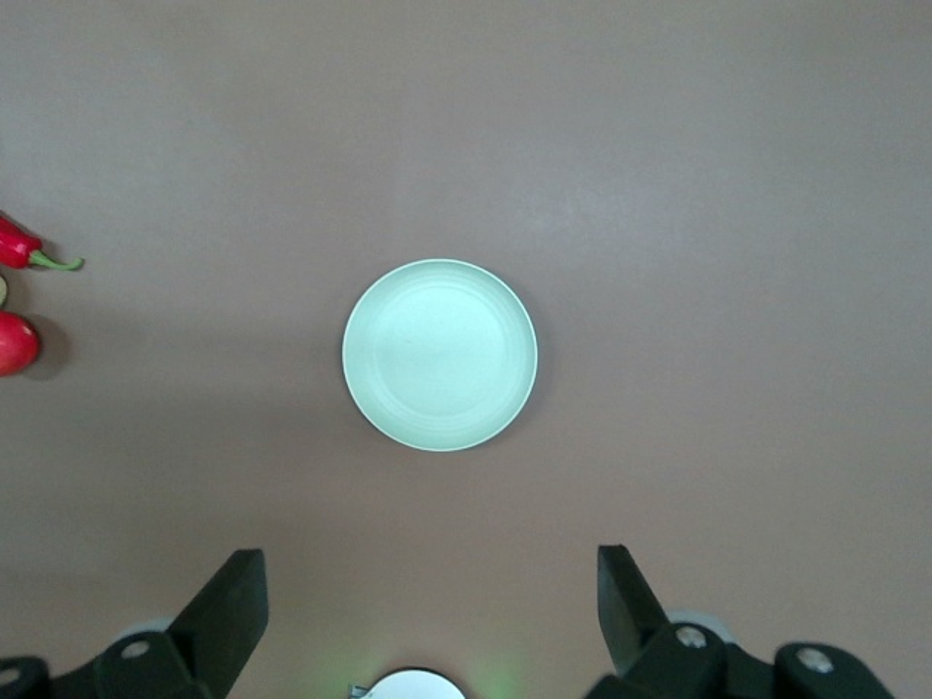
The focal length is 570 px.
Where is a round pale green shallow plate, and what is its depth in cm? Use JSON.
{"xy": [439, 341], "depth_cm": 66.2}
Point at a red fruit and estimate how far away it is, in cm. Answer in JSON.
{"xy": [18, 335], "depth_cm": 63.2}
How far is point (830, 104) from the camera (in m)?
0.612
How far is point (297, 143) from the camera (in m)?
0.639
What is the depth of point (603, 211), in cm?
63.9
